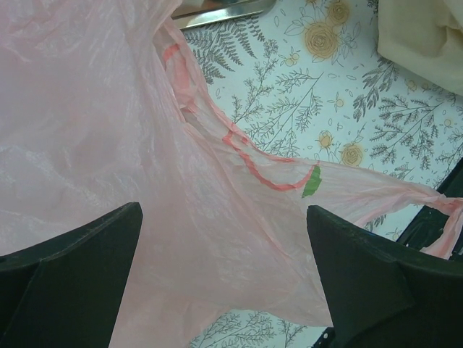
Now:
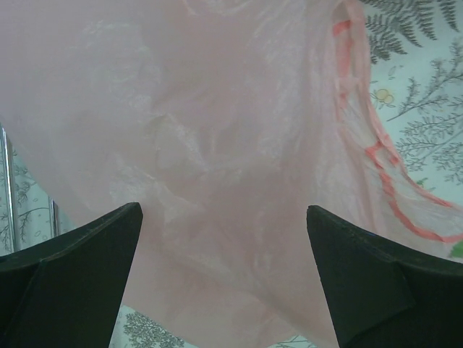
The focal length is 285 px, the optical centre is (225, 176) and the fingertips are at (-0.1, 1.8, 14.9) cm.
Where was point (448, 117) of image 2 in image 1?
[268, 121]
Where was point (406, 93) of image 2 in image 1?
[233, 108]
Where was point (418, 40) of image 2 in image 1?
[230, 67]
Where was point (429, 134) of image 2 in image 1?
[258, 136]
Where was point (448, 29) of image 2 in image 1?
[249, 56]
